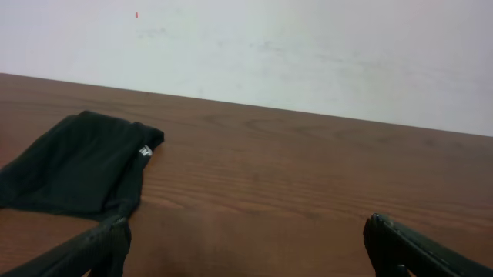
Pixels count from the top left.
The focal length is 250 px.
<question>In this picture, the black garment at pixel (72, 177) is left of the gripper or right?</question>
<answer>left</answer>
<question>how far ahead along the gripper direction is the black garment at pixel (72, 177)
Use centimetres.</question>
<answer>17.5 cm</answer>
